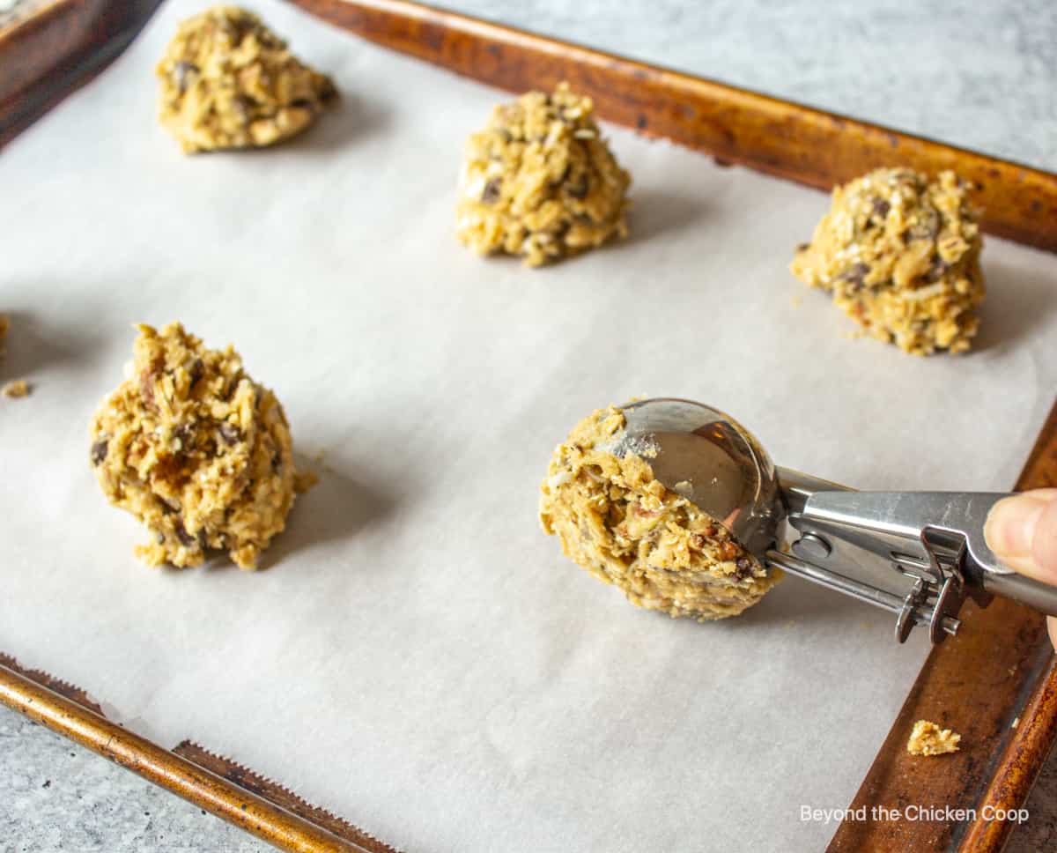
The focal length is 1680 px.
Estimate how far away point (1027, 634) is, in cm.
36.7
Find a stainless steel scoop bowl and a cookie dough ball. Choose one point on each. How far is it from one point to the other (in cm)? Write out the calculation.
Stainless steel scoop bowl: pixel (706, 465), depth: about 36.2 cm
Cookie dough ball: pixel (194, 451), depth: about 38.7 cm
Difference in the image plane: about 11.6 cm
Depth difference = 38.7 - 36.2 = 2.5 cm
Total distance = sqrt(difference in the image plane^2 + depth difference^2) = sqrt(11.6^2 + 2.5^2) = 11.9 cm
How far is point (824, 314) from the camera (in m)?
0.436
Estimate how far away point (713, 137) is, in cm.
46.7
